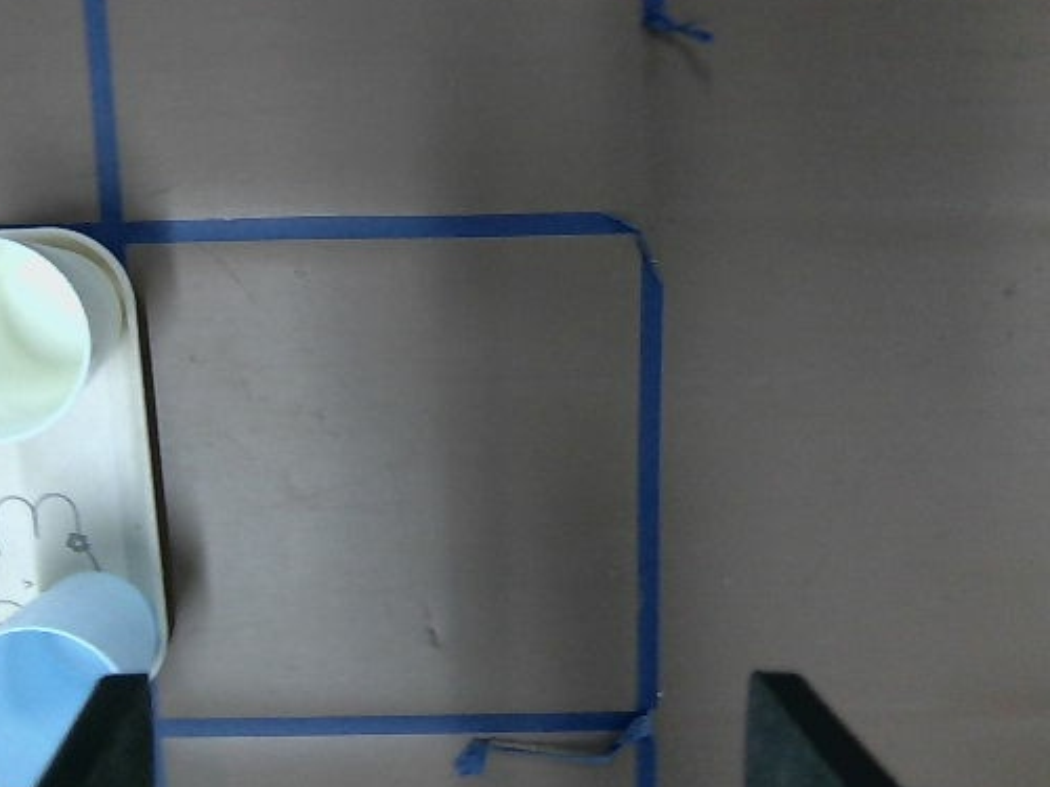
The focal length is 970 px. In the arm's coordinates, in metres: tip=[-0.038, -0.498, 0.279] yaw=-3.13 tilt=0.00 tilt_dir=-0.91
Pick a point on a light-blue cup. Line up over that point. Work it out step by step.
Light-blue cup: at (11, 699)
Spot straight below the gripper: (416, 398)
Gap right in the picture ≈ -0.178 m
Gap up in the picture ≈ -0.122 m
Picture right, in the arm's axes = (cos(yaw), sin(yaw)) = (cos(-3.13), sin(-3.13)) = (-1.000, -0.012)
Picture up, in the arm's axes = (-sin(yaw), cos(yaw)) = (0.012, -1.000)
Move = gap right × picture right + gap up × picture up = -0.178 × (-1.000, -0.012) + (-0.122) × (0.012, -1.000) = (0.177, 0.124) m
New position = tip + move = (-0.038, -0.498) + (0.177, 0.124) = (0.139, -0.374) m
Length of the move = √(0.177² + 0.124²) = 0.216 m
Already lined up (within 0.02 m)? 0.216 ≥ 0.02, so no
